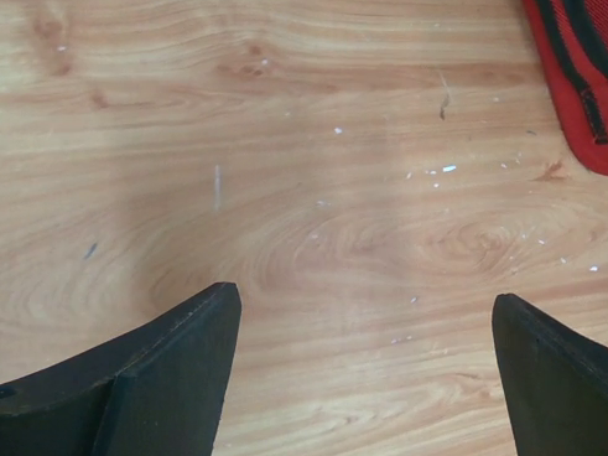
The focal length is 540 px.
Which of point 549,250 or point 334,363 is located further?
point 549,250

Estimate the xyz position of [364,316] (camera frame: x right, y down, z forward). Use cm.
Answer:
(3.4, 4.8, 29.0)

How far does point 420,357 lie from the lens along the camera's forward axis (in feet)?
0.978

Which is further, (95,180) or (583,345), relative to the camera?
(95,180)

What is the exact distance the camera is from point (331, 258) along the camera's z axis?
28.6cm

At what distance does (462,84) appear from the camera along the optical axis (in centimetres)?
30.8

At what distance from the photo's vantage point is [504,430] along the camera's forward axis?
312mm

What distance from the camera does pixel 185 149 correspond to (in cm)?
26.7

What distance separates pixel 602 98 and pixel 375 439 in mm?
230

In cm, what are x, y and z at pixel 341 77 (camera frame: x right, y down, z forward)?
(2.1, -8.1, 28.9)

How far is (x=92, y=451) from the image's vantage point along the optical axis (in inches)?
3.03

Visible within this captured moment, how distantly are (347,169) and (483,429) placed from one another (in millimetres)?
175

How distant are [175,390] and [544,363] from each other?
0.241 ft

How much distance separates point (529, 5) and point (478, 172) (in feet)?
0.343

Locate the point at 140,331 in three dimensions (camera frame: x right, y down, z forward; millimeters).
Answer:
(-33, 21, 112)

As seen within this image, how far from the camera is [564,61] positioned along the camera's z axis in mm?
295

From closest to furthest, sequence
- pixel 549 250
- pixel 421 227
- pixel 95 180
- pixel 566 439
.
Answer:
pixel 566 439
pixel 95 180
pixel 421 227
pixel 549 250

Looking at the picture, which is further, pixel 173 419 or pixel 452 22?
pixel 452 22

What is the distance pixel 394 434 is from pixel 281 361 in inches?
3.10

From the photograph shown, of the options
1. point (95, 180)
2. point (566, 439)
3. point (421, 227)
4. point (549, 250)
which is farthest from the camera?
point (549, 250)

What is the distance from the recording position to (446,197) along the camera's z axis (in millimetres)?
304

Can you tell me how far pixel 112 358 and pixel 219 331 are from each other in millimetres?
43

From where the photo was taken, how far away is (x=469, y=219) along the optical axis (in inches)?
12.12
